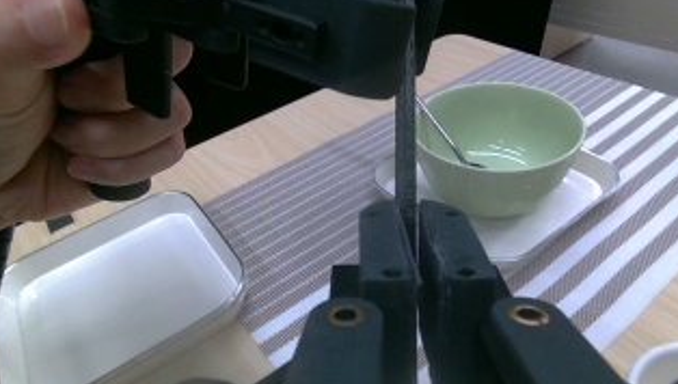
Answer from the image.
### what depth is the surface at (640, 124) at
41.9 cm

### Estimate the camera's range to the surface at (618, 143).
40.1 cm

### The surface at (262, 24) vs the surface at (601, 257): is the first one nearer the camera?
yes

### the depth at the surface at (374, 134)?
46.8 cm

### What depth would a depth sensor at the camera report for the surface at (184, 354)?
29.7 cm

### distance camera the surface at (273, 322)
30.7 cm

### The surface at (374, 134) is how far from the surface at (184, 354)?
26.9 cm

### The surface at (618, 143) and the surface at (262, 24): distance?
38.5 cm

